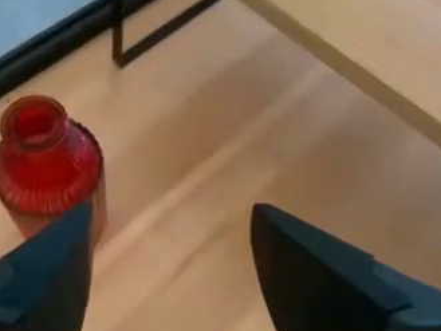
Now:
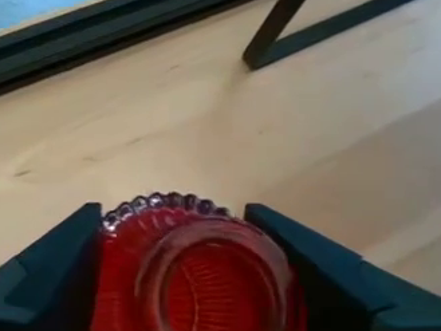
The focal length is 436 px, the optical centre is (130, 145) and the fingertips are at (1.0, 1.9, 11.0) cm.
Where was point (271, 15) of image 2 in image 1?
[113, 39]
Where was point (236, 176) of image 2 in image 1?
[128, 125]
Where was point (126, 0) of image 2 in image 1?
[36, 39]
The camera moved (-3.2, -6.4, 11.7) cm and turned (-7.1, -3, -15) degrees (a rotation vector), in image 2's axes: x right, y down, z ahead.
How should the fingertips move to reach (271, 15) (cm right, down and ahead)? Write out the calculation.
Same point in image 1: (113, 39)
Lens distortion: small
Corrected for the turn = (113, 39) rotated by (7.1, 3, 15) degrees = (172, -18)
Disparity in x = 172 − 271 = -99 px
Pixels from centre = 172 − 130 = 42 px
Depth = (focal length × move right − pixels from centre × move ahead) / disparity = (436 × (-3.2) − 42 × 11.7) / (-99) = (-1395.2 − 491.4) / (-99) = -1886.6 / (-99) = 19.1 cm
Right of the camera = (x − centre x) × depth / focal length = (271 − 130) × 19.1 / 436 = 6.2 cm
Down from the camera = (y − centre y) × depth / focal length = (15 − 145) × 19.1 / 436 = -5.7 cm
Offset = (right, down, depth) − fingertips = (6.2, -5.7, 19.1) − (1.0, 1.9, 11.0) = (5.2, -7.6, 8.1) cm
If I closed now, would that point be between the fingertips? no
